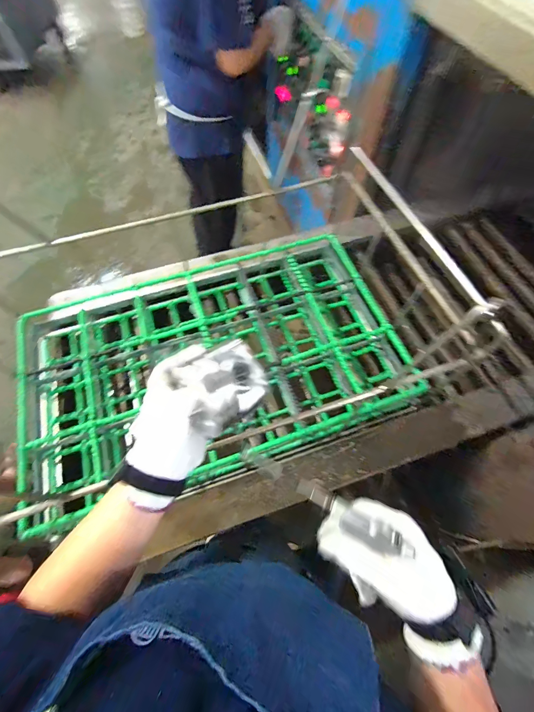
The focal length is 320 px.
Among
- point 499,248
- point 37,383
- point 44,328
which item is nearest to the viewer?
point 37,383

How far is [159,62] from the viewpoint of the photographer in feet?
3.106

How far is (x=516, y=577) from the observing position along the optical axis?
3.022 ft

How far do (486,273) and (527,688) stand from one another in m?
1.018

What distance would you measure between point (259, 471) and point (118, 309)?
0.547 m

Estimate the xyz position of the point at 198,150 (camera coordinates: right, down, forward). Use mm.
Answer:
(-238, -709, 1097)

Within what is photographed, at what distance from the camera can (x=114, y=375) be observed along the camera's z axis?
775 mm

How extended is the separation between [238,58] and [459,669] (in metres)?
1.305

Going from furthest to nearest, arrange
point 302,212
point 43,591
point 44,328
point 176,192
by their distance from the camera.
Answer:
point 176,192
point 302,212
point 44,328
point 43,591

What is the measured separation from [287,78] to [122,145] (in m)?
1.664

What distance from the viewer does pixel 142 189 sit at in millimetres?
2235

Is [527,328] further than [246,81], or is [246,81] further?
[246,81]

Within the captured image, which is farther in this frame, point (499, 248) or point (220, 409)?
point (499, 248)

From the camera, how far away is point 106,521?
12.94 inches

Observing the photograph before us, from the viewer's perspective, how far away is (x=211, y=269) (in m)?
0.836

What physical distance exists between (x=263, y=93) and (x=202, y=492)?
1.359 meters

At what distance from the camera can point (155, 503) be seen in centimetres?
33.4

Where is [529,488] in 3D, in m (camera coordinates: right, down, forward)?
(0.535, 0.271, 0.647)

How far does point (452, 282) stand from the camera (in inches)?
30.71

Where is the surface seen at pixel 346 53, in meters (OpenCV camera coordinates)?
(0.198, -0.754, 0.790)

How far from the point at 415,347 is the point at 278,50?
1053 millimetres

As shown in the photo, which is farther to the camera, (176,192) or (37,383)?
(176,192)

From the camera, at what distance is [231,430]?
0.710m
